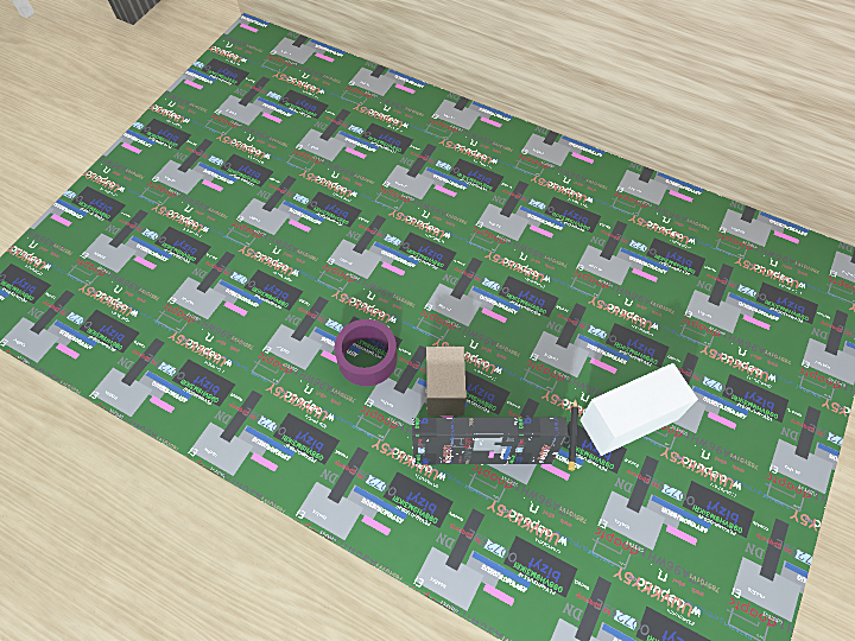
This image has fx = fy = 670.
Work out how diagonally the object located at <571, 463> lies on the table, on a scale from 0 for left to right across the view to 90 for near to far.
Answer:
81°
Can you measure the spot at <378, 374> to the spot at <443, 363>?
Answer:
11.2cm
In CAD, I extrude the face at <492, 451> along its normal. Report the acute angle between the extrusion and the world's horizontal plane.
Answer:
0°
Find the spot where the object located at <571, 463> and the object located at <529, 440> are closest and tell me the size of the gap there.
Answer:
2.4cm
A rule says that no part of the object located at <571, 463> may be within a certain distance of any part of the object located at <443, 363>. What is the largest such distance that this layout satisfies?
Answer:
16.9cm
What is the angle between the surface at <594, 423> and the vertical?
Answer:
0°
